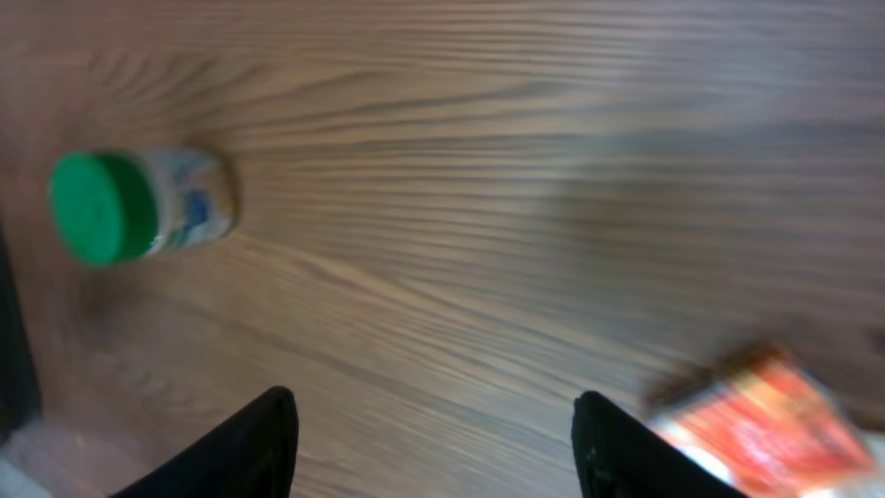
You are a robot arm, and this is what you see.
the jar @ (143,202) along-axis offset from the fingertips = 16.8cm
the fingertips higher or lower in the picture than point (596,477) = Higher
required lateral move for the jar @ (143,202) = Left
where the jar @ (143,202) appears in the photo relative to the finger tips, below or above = Above
